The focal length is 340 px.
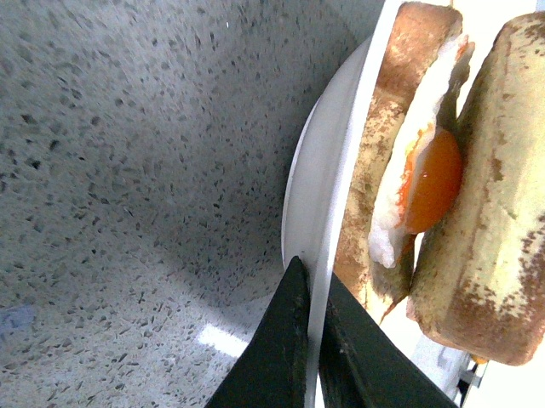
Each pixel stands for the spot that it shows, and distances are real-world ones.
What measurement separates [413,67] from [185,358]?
0.431 ft

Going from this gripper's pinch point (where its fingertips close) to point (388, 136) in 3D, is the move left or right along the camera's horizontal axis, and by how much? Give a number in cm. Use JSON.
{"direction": "right", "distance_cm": 2.7}

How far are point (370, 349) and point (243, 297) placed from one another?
0.091 meters

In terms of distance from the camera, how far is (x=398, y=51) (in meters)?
0.101

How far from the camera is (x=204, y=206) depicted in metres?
0.120

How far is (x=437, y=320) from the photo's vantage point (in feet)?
0.369

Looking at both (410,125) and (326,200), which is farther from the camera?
(410,125)

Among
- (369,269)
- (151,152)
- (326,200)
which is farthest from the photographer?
(369,269)

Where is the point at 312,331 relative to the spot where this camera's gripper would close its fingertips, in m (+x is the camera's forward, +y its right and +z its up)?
(-0.028, -0.001, -0.008)

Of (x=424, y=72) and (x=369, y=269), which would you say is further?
(x=369, y=269)

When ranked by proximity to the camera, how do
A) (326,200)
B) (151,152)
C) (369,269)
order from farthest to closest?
(369,269)
(151,152)
(326,200)

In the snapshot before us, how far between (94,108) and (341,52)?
116 mm

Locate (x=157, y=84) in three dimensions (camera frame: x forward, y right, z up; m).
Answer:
(0.096, -0.033, 0.035)

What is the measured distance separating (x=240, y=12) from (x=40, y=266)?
97 millimetres

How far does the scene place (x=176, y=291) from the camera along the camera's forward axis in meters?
0.121

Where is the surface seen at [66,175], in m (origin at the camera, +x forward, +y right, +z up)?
(0.085, -0.052, 0.009)

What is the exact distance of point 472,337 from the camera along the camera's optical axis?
0.104m

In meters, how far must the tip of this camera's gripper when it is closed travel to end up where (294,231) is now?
0.013

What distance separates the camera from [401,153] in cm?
11.1

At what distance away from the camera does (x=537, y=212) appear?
92mm

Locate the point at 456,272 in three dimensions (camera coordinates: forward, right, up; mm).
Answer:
(108, 59, -20)

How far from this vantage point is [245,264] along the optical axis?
144 mm

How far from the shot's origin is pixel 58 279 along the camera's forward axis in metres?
0.091

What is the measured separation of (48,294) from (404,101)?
0.384ft

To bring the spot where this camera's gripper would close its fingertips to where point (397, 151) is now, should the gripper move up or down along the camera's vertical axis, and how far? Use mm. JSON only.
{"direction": "up", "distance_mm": 37}

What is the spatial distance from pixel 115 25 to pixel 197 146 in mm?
40

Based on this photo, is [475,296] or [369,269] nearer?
[475,296]
